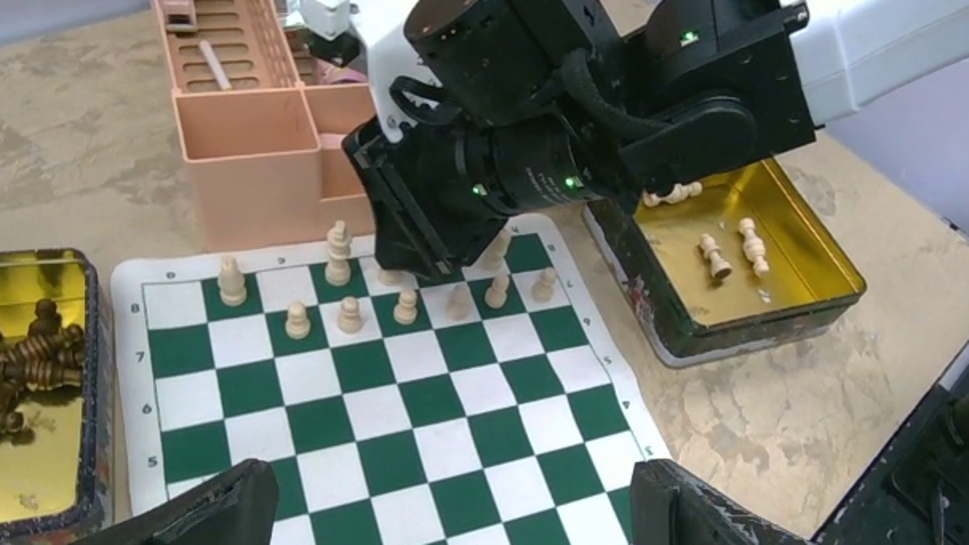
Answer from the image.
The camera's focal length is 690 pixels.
Straight-line range from the fingertips to the board @ (451, 435): 302 mm.
